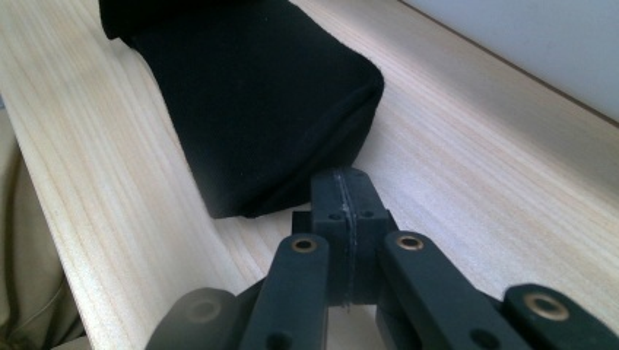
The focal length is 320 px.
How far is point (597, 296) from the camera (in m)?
0.09
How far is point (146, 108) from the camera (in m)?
0.15
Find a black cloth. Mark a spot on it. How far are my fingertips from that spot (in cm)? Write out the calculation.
Where the fingertips would meet: at (334, 193), depth ≈ 11.2 cm
Black cloth: at (272, 91), depth ≈ 11.8 cm
Ahead = object depth - fingertip depth = 11.8 - 11.2 = 0.6 cm
Right of the fingertips ≈ -2.2 cm
Down from the fingertips ≈ -3.8 cm
Total distance = √(ahead² + right² + down²) = √(0.6² + (-2.2)² + (-3.8)²) = 4.4 cm
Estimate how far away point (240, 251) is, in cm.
11.1
